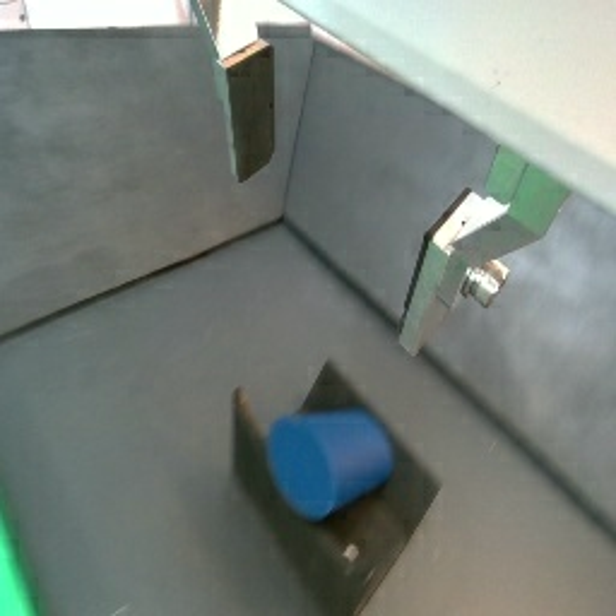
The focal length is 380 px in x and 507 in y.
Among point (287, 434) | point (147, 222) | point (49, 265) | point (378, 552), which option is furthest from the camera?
point (147, 222)

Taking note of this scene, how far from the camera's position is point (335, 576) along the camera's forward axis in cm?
21.7

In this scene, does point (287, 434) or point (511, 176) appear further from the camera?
point (287, 434)

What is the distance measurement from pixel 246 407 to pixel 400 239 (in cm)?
26.8

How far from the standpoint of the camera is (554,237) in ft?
1.231

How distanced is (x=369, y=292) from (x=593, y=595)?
280 mm

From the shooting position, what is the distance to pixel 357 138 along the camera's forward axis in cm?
49.9

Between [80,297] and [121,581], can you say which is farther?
[80,297]

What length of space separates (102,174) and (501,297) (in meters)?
0.428

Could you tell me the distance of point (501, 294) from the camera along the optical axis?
0.385 m

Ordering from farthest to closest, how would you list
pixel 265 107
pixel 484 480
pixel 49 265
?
pixel 49 265
pixel 484 480
pixel 265 107

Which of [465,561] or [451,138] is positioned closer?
[465,561]

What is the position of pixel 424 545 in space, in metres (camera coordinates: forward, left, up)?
(0.287, -0.095, -0.135)

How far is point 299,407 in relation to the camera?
34.8 centimetres

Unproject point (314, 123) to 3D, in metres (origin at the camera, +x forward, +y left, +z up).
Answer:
(0.536, -0.019, 0.200)

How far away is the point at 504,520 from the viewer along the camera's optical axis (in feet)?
1.012

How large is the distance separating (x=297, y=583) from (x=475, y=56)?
0.863ft

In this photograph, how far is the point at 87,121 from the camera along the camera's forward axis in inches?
15.35

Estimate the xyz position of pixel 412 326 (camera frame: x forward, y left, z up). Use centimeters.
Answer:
(12.9, -3.8, -0.4)

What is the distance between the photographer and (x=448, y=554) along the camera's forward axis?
0.935 ft

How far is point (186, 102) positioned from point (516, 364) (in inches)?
16.74

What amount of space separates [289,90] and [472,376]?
380mm

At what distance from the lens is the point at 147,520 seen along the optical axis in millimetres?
269
